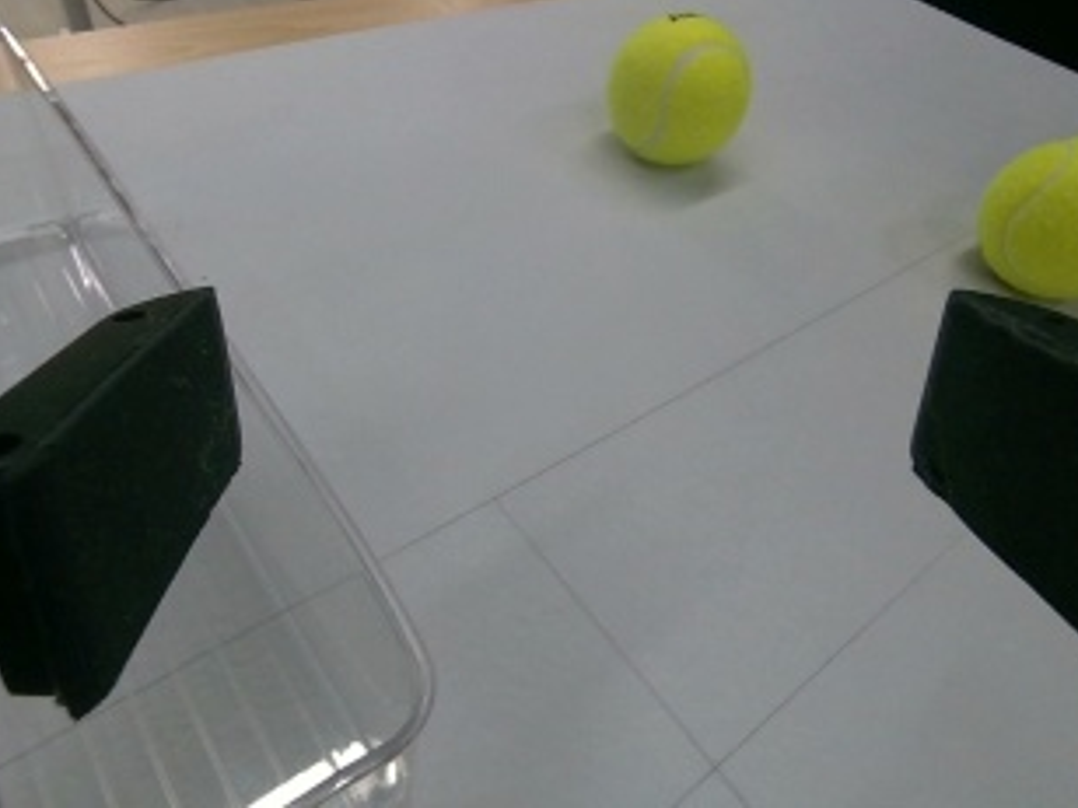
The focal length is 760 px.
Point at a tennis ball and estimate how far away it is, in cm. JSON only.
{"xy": [1076, 204], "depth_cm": 29.3}
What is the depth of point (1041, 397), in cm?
7.5
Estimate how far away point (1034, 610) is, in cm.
22.4
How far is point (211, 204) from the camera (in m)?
0.304
